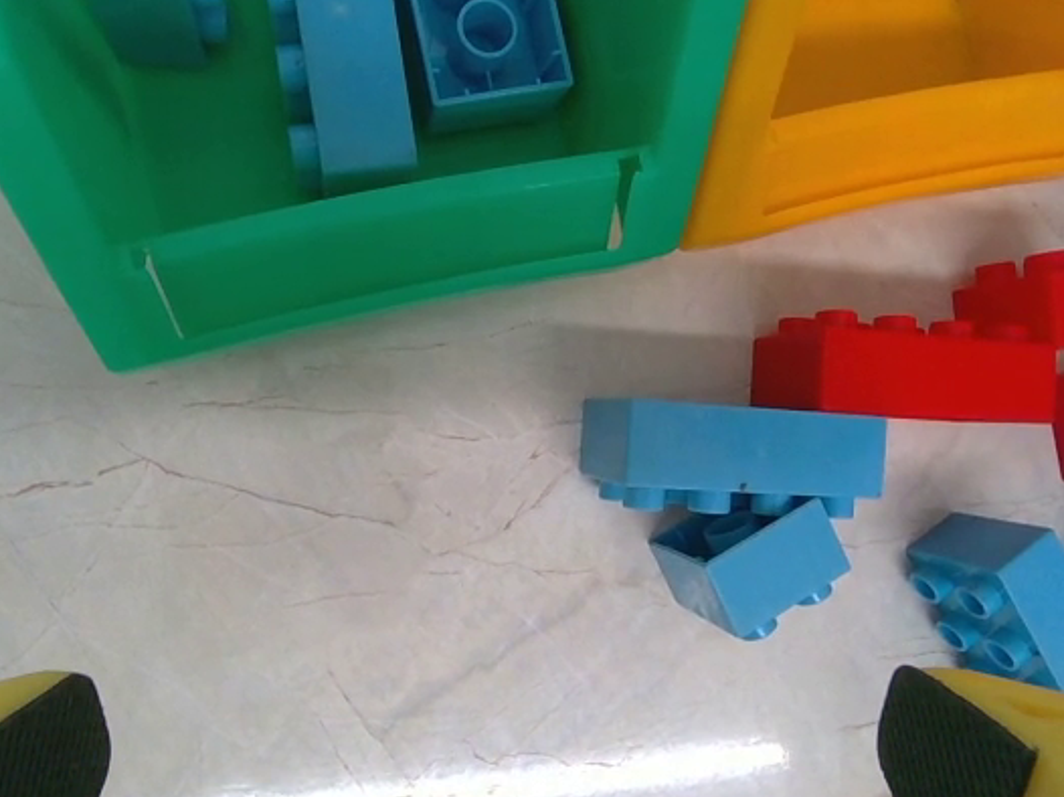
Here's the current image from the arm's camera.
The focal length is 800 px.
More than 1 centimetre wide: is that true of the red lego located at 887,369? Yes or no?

yes

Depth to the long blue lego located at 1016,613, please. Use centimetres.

I'd estimate 19 centimetres.

